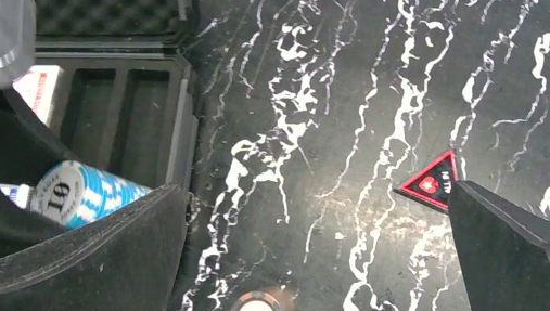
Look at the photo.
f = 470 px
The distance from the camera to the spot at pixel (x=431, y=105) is 0.44 m.
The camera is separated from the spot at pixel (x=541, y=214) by 0.40 m.
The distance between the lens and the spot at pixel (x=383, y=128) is 0.44 m.
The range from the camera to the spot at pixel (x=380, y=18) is 0.47 m.
